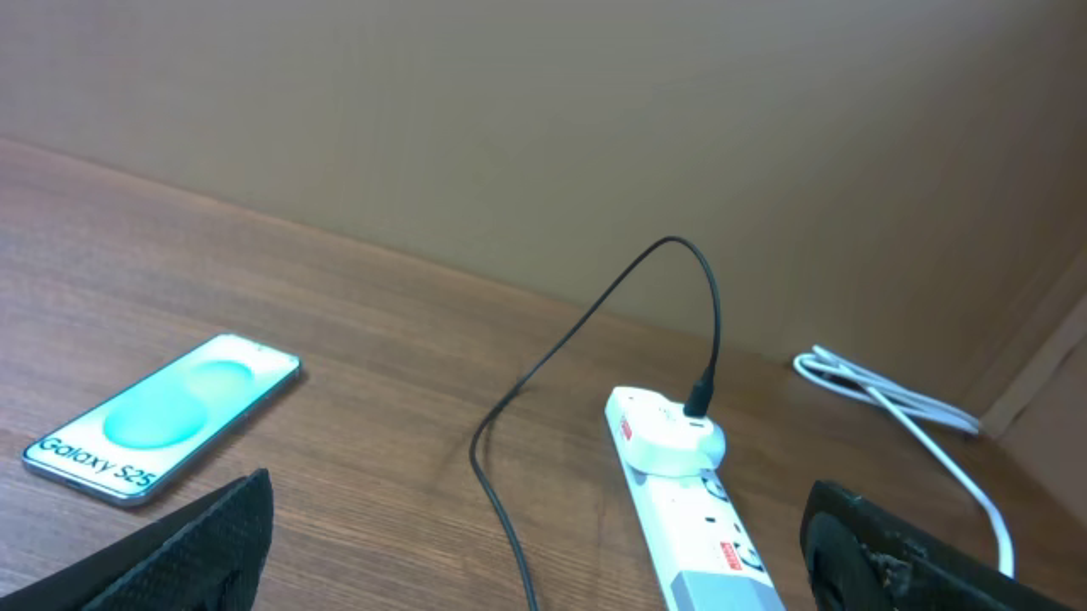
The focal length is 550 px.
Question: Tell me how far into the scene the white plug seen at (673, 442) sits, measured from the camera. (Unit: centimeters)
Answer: 36.2 centimeters

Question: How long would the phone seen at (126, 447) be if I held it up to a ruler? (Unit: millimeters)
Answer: 146 millimeters

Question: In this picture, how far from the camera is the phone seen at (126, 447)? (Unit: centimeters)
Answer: 29.4 centimeters

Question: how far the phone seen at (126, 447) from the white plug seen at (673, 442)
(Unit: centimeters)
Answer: 31.8 centimeters

